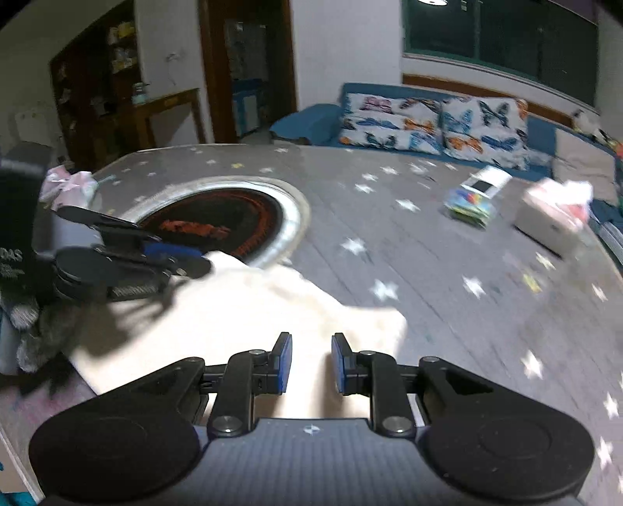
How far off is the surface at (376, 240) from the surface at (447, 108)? 68.6 in
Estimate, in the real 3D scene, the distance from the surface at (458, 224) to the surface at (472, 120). 64.9 in
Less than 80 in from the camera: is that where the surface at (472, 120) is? yes
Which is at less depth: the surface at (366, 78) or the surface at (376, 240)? the surface at (376, 240)
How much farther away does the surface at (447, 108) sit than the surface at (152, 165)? 35.4 in
